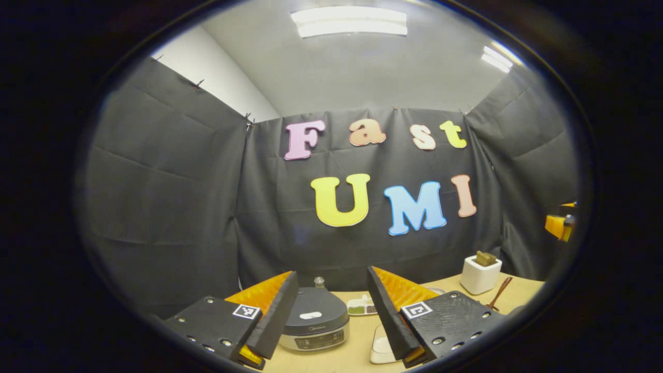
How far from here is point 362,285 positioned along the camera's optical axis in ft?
2.702

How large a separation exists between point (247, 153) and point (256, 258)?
883 millimetres

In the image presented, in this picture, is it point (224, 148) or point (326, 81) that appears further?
point (326, 81)

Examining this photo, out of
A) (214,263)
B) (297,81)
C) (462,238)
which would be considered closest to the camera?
(214,263)

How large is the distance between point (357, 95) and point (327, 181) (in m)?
2.210

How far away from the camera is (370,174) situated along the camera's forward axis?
1.007 meters

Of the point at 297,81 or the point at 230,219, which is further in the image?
the point at 297,81

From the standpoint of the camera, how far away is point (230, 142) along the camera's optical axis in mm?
1058

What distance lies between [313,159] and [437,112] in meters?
1.213

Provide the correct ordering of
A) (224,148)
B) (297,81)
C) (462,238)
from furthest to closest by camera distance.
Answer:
(297,81) > (224,148) > (462,238)

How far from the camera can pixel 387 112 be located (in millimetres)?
1150

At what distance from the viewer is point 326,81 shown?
203.7 centimetres

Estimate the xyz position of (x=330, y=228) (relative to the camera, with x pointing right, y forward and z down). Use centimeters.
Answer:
(-0.2, 93.6, 26.0)

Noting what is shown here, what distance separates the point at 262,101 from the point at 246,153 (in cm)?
176.1

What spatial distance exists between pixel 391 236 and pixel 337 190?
17.58 inches

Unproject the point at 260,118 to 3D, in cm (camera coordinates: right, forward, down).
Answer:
(-108.4, 217.0, -124.0)

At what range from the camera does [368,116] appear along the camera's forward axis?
115.9 cm

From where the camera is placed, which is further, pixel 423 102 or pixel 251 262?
pixel 423 102

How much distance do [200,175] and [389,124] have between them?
135.8cm

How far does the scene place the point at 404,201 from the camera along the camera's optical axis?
930 mm

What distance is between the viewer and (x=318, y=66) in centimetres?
169.7

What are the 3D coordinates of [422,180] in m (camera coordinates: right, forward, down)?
(0.591, 0.948, -0.068)

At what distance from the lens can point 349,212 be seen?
937 millimetres
